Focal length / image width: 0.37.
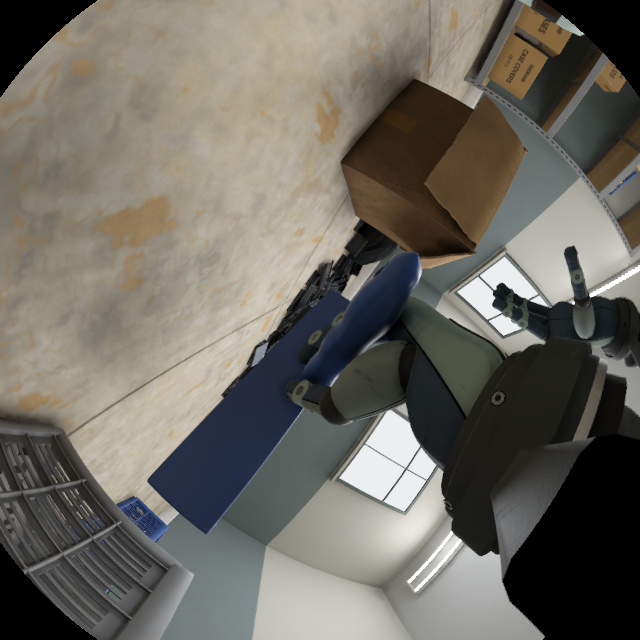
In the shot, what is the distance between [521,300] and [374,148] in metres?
0.413

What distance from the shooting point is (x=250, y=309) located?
56.0 cm

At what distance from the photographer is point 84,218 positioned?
0.105m

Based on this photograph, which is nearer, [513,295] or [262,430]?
[262,430]

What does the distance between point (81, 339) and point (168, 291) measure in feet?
0.434

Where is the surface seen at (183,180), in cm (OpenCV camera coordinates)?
(-13.5, -13.8, 17.6)

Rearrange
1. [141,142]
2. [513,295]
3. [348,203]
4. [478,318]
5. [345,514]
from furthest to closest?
[478,318], [345,514], [348,203], [513,295], [141,142]

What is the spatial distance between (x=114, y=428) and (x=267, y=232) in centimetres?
46.2

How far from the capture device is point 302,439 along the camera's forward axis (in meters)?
2.031

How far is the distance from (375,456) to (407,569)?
5.751ft

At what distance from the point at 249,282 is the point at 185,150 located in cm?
32.2

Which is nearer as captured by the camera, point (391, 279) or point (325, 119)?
point (391, 279)

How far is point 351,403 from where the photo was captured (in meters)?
0.086

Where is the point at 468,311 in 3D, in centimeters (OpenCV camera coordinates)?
(190.5, -10.9, 259.9)

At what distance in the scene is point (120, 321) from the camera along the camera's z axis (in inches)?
8.11

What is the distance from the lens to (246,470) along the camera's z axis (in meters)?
0.117

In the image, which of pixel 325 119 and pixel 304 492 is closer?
pixel 325 119

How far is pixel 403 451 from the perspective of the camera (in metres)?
2.071

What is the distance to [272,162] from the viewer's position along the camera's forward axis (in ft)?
0.878

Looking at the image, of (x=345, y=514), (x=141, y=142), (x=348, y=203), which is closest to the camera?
(x=141, y=142)

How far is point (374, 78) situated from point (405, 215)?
31.9cm

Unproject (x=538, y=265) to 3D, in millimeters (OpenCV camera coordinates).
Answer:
(2013, -502, 1456)

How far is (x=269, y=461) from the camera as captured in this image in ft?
6.314
